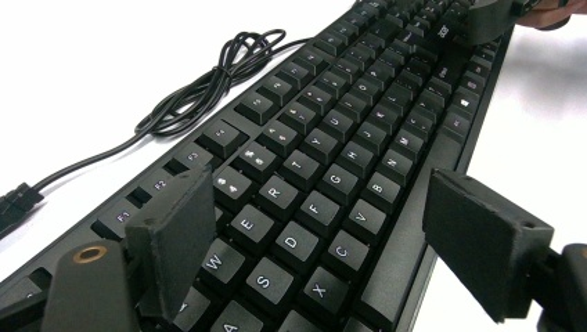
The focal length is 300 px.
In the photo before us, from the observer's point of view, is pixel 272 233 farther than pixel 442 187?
Yes

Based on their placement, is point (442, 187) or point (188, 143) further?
point (188, 143)

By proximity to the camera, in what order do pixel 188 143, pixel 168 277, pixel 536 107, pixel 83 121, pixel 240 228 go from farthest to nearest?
1. pixel 536 107
2. pixel 83 121
3. pixel 188 143
4. pixel 240 228
5. pixel 168 277

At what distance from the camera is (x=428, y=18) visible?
0.857 ft

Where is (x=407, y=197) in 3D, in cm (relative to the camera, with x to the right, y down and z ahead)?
(5.6, 1.5, 14.7)

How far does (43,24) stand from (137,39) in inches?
2.63

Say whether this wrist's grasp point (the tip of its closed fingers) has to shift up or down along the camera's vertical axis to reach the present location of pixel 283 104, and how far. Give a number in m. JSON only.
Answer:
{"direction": "up", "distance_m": 0.043}

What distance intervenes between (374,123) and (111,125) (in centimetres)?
15.0

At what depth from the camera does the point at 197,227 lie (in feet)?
0.26

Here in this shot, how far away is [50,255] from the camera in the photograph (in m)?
0.11

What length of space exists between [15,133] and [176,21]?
14.2 cm

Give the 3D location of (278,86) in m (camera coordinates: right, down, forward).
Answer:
(-0.008, -0.046, 0.175)

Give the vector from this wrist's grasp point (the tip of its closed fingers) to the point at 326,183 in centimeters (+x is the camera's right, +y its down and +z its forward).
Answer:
(0.6, 0.1, 2.8)

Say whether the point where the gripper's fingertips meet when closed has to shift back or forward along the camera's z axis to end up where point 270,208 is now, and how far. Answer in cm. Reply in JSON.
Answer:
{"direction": "forward", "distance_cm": 1.8}

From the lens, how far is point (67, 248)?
0.11m

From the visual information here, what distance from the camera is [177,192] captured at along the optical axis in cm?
7.4

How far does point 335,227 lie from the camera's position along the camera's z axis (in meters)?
0.14

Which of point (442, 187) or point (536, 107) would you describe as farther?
point (536, 107)

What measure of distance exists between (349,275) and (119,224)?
91mm

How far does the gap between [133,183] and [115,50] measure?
133 mm

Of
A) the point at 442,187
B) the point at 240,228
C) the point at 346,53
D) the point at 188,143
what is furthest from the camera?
the point at 346,53

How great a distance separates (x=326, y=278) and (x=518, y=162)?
0.530 feet

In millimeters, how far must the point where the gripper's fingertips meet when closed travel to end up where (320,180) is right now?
30

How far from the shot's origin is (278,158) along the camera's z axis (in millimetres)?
147

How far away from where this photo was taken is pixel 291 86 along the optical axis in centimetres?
17.6

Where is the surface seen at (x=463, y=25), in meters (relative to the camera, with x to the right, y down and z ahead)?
(0.153, -0.127, 0.269)

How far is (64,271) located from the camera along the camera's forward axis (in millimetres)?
53
